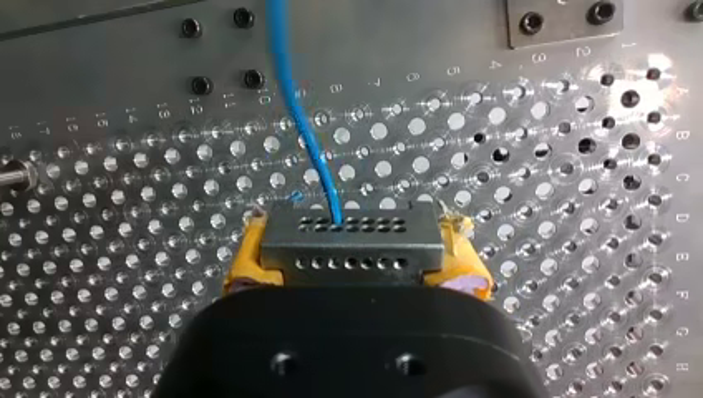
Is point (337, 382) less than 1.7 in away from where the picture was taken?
No.
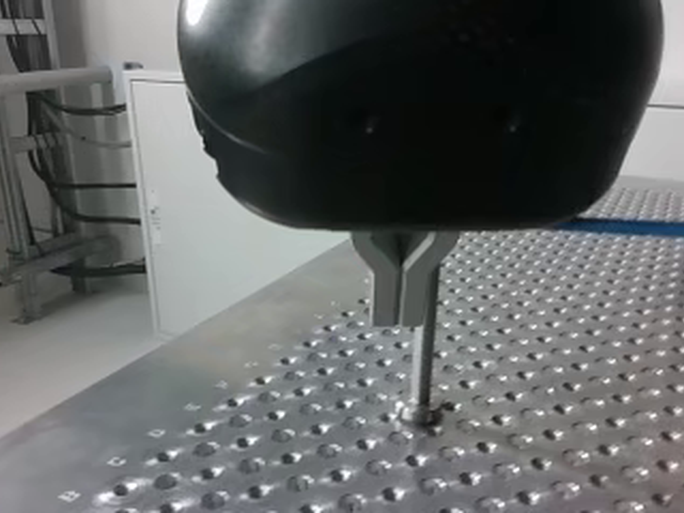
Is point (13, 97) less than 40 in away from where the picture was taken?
No.
